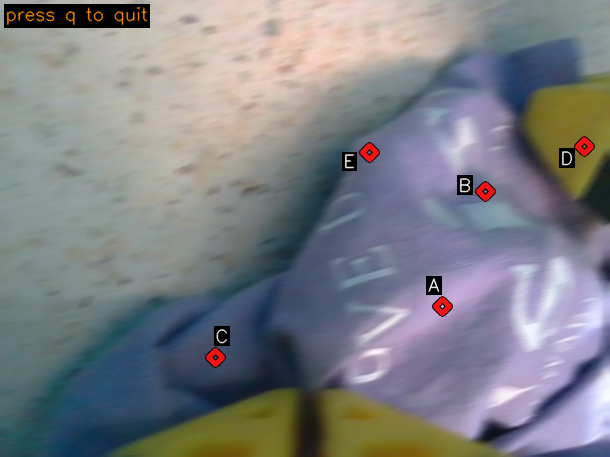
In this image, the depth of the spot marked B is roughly 118 mm.
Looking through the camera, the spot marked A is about 94 mm away.
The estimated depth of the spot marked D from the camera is 137 mm.
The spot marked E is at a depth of 108 mm.
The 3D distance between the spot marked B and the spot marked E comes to 34 mm.
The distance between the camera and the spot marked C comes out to 90 mm.
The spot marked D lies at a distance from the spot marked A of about 81 mm.
